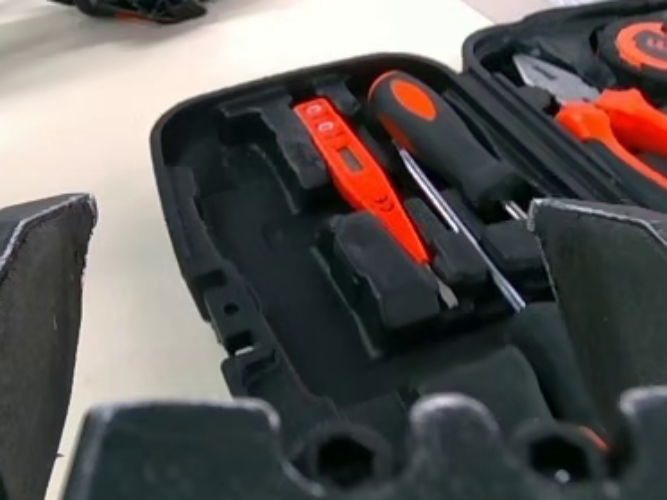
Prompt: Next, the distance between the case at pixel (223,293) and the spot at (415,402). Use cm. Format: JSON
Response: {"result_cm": 6.6}

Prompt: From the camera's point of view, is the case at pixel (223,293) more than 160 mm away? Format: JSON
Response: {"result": true}

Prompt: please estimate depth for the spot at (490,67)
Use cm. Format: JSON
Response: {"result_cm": 34.0}

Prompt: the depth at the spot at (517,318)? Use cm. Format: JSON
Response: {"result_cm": 22.6}

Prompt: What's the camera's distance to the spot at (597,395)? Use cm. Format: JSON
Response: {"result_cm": 9.1}

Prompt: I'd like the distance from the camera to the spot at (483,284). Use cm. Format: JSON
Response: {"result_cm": 23.9}

